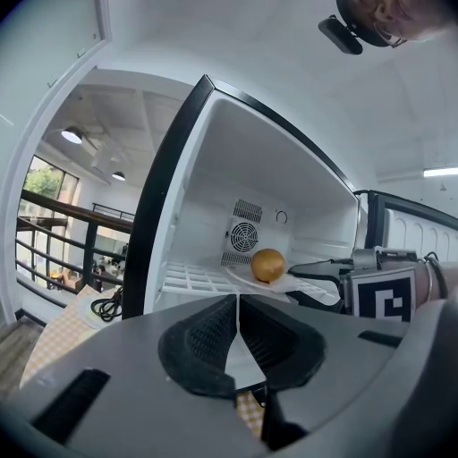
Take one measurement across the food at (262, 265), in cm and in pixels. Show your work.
Physical size ≈ 6.6 cm
Opposite edges: (250, 265), (284, 265)
Size in the image = 284 − 250 = 34 px
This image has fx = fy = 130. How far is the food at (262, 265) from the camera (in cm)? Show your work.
Distance = focal length × physical size / size in the image = 130 × 6.6 / 34 = 25.2 cm
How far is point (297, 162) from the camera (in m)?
0.218
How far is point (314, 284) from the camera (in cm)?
32.1
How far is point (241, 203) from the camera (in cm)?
36.8
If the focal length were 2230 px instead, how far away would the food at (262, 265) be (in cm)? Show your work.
Distance = focal length × physical size / size in the image = 2230 × 6.6 / 34 = 432.9 cm
